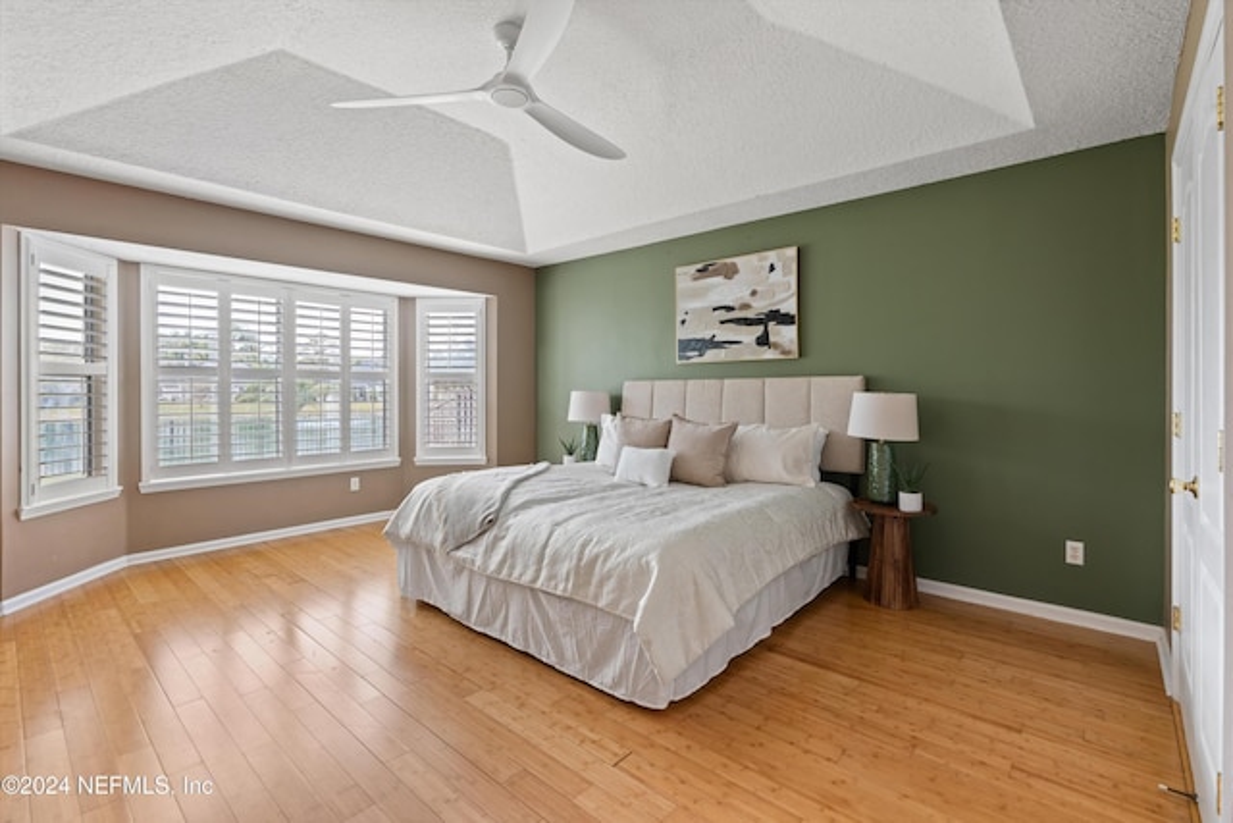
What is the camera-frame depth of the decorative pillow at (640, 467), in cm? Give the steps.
Edges: (615, 467), (671, 467)
Physical size across the line of sight ≈ 36.7 cm
Size in the image = 671 − 615 = 56 px
Focal length ≈ 550 px
Distance from the camera = focal length × physical size / size in the image = 550 × 36.7 / 56 = 360.4 cm
